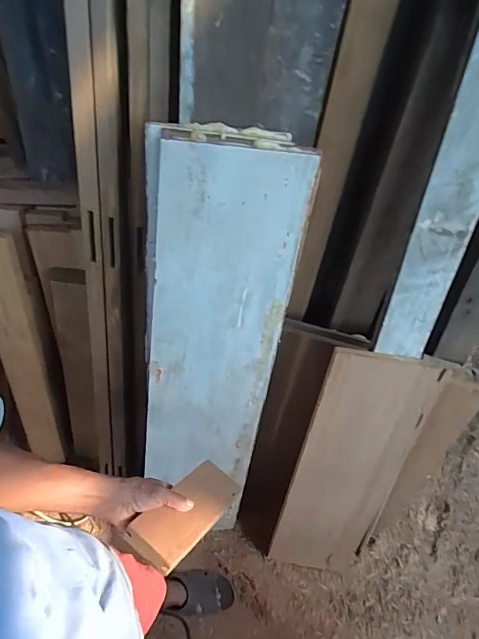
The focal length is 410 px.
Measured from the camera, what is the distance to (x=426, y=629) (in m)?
1.182

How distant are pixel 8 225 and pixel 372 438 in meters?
1.028

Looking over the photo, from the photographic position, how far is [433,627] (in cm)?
119.0

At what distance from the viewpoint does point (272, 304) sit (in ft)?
2.872

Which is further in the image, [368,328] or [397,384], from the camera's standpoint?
[368,328]

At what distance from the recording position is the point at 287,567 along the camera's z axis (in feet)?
4.065

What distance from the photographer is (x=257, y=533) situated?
1.242 meters

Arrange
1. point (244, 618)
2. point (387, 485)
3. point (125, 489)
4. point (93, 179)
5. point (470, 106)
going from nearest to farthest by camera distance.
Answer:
point (125, 489), point (470, 106), point (93, 179), point (387, 485), point (244, 618)

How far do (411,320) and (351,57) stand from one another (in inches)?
23.03

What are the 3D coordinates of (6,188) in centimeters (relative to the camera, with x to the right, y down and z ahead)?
(-59.3, -32.8, 106.9)

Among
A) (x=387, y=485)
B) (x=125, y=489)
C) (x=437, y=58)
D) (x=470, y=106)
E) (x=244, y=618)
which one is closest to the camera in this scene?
(x=125, y=489)

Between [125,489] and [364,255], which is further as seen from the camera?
[364,255]

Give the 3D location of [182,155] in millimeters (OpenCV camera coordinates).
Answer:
(-93, -259, 689)

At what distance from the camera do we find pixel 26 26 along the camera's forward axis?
0.889 metres

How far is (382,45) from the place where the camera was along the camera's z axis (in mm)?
917

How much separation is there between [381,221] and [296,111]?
0.353 metres

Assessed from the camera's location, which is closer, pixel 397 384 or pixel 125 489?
pixel 125 489

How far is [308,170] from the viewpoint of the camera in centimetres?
74.8

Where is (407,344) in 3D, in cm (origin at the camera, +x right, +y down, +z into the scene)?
(36.1, 5.6, 89.0)

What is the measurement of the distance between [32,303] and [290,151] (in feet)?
2.429

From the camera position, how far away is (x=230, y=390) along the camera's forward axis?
38.34 inches

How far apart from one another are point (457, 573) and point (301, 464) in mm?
743

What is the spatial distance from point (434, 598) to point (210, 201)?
138.2 centimetres
